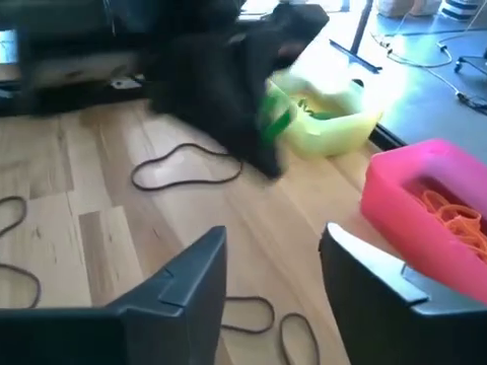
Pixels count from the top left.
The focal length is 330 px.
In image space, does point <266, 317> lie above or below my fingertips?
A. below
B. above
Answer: A
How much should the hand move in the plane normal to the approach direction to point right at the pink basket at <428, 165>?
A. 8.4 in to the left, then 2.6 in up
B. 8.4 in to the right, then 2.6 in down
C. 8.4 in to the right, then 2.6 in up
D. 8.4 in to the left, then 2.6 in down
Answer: B
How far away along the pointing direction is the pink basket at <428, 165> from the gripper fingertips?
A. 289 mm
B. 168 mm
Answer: A
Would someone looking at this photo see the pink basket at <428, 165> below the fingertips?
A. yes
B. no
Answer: B
